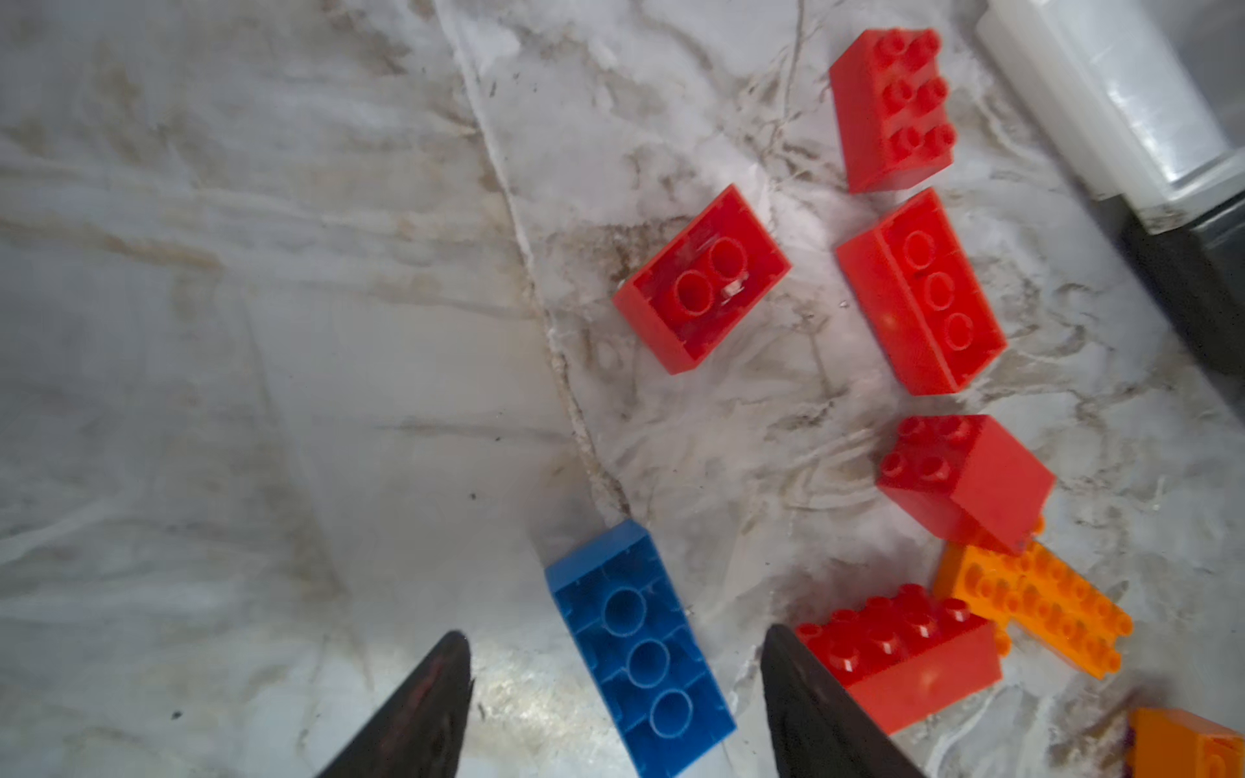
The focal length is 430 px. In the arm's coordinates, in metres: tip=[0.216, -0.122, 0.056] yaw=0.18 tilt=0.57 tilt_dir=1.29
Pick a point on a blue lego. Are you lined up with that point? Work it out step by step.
Blue lego: at (616, 598)
Going straight down, the gripper lands at: (579, 606)
Offset right in the picture ~ 0.011 m
Offset up in the picture ~ 0.001 m
Picture right, in the arm's axes = (cos(yaw), sin(yaw)) = (cos(0.18), sin(0.18)) = (0.984, 0.179)
Picture up, in the arm's axes = (-sin(yaw), cos(yaw)) = (-0.179, 0.984)
Move = offset right * picture right + offset up * picture up = 0.011 * (0.984, 0.179) + 0.001 * (-0.179, 0.984) = (0.011, 0.003) m
Goal = tip + move = (0.216, -0.122) + (0.011, 0.003) = (0.227, -0.119) m
Length of the move = sqrt(0.011**2 + 0.003**2) = 0.011 m
Lined up (within 0.02 m)? 0.011 < 0.02, so yes
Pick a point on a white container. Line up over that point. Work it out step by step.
White container: at (1087, 58)
Going straight down, the gripper lands at: (579, 606)
Offset right in the picture ~ 0.190 m
Offset up in the picture ~ 0.178 m
Picture right, in the arm's axes = (cos(yaw), sin(yaw)) = (cos(0.18), sin(0.18)) = (0.984, 0.179)
Picture up, in the arm's axes = (-sin(yaw), cos(yaw)) = (-0.179, 0.984)
Move = offset right * picture right + offset up * picture up = 0.190 * (0.984, 0.179) + 0.178 * (-0.179, 0.984) = (0.155, 0.209) m
Goal = tip + move = (0.216, -0.122) + (0.155, 0.209) = (0.371, 0.087) m
Length of the move = sqrt(0.155**2 + 0.209**2) = 0.260 m
Lined up to begin with (within 0.02 m)? 0.260 >= 0.02, so no
